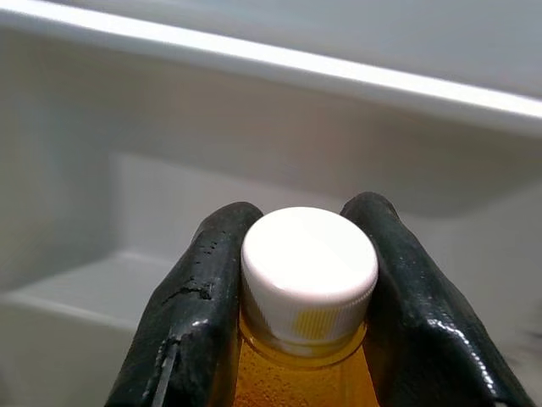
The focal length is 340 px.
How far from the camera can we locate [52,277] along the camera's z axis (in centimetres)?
25.6

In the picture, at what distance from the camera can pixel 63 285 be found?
253 millimetres

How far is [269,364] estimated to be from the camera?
0.235 feet

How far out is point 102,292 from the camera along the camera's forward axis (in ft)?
0.83

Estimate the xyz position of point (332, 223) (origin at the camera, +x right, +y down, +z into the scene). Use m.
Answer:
(0.014, 0.006, 0.076)

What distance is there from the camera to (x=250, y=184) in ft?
0.76

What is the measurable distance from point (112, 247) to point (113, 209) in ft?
0.12

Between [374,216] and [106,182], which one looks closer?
[374,216]

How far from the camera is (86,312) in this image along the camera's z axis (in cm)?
23.8

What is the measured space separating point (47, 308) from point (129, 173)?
0.11 meters

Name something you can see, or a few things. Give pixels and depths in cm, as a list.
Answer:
- orange drink bottle (297,381): 7.3 cm
- white screw cap (310,266): 6.6 cm

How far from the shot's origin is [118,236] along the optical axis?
280mm

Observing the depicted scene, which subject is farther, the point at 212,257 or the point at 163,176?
the point at 163,176

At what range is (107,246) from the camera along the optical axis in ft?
0.92

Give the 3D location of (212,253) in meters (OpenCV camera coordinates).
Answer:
(-0.012, 0.011, 0.068)

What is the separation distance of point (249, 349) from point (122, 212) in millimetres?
227

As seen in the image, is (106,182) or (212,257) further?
(106,182)
